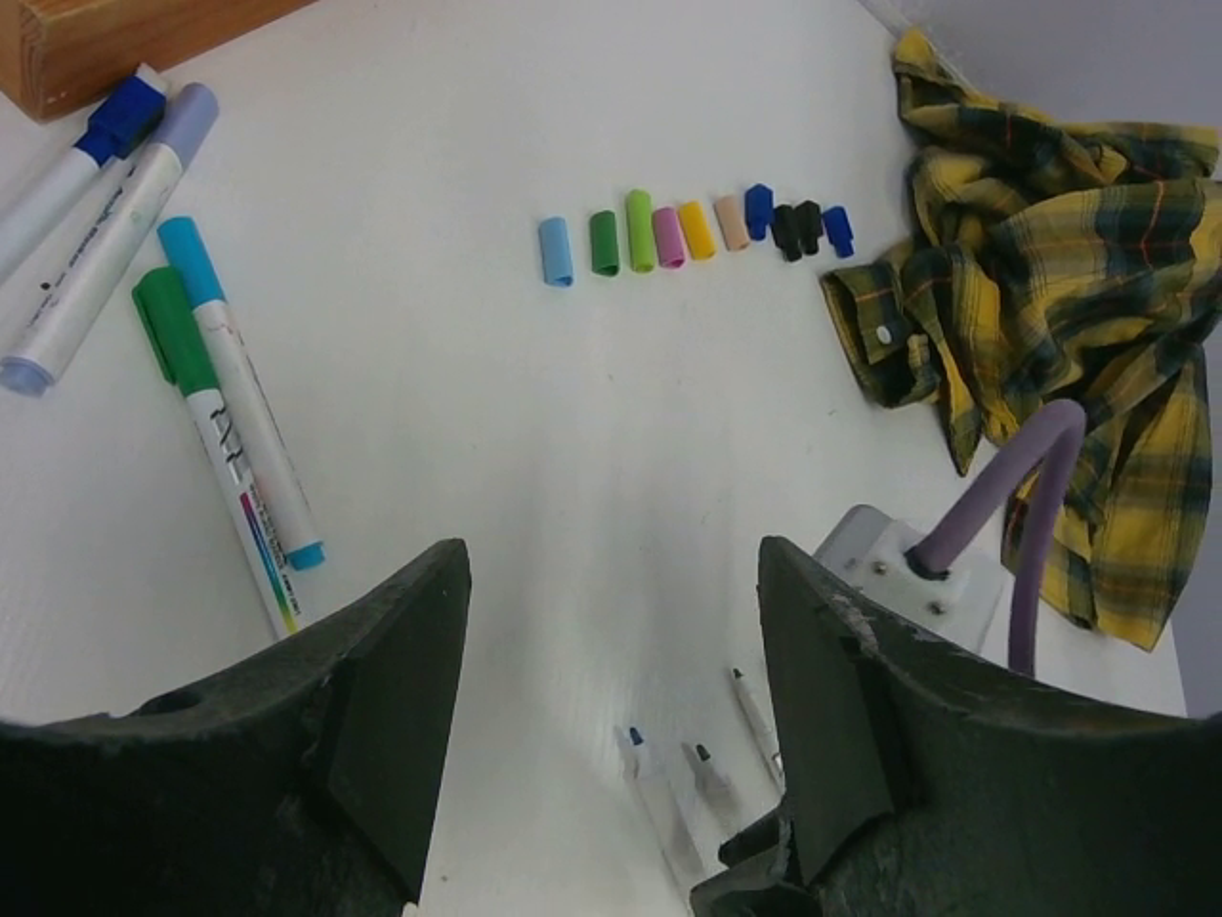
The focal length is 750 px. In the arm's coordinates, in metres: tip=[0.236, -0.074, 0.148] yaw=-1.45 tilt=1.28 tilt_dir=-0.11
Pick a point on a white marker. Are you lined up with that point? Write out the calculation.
White marker: pixel (65, 316)
Going straight down, the gripper lands at: (368, 619)
Error right in the image ≈ -0.102 m
Error up in the image ≈ 0.080 m
Image right, in the arm's axes = (cos(yaw), sin(yaw)) = (cos(-1.45), sin(-1.45)) = (0.121, -0.993)
Image up, in the arm's axes = (-sin(yaw), cos(yaw)) = (0.993, 0.121)
Move = error right · image right + error up · image up = -0.102 · (0.121, -0.993) + 0.080 · (0.993, 0.121) = (0.067, 0.111) m
New position = tip + move = (0.236, -0.074) + (0.067, 0.111) = (0.303, 0.037) m
Distance to move = √(0.067² + 0.111²) = 0.130 m
Lined up (within 0.02 m)? 0.130 ≥ 0.02, so no
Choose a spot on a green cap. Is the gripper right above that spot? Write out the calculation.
Green cap: pixel (163, 304)
Going straight down, the gripper lands at: (368, 619)
Error right in the image ≈ -0.079 m
Error up in the image ≈ 0.091 m
Image right, in the arm's axes = (cos(yaw), sin(yaw)) = (cos(-1.45), sin(-1.45)) = (0.121, -0.993)
Image up, in the arm's axes = (-sin(yaw), cos(yaw)) = (0.993, 0.121)
Move = error right · image right + error up · image up = -0.079 · (0.121, -0.993) + 0.091 · (0.993, 0.121) = (0.081, 0.089) m
New position = tip + move = (0.236, -0.074) + (0.081, 0.089) = (0.317, 0.015) m
Distance to move = √(0.081² + 0.089²) = 0.120 m
Lined up (within 0.02 m)? 0.120 ≥ 0.02, so no
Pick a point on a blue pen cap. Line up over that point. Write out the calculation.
Blue pen cap: pixel (188, 258)
Going straight down, the gripper lands at: (368, 619)
Error right in the image ≈ -0.075 m
Error up in the image ≈ 0.110 m
Image right, in the arm's axes = (cos(yaw), sin(yaw)) = (cos(-1.45), sin(-1.45)) = (0.121, -0.993)
Image up, in the arm's axes = (-sin(yaw), cos(yaw)) = (0.993, 0.121)
Move = error right · image right + error up · image up = -0.075 · (0.121, -0.993) + 0.110 · (0.993, 0.121) = (0.100, 0.088) m
New position = tip + move = (0.236, -0.074) + (0.100, 0.088) = (0.336, 0.014) m
Distance to move = √(0.100² + 0.088²) = 0.133 m
Lined up to begin with (within 0.02 m)? 0.133 ≥ 0.02, so no
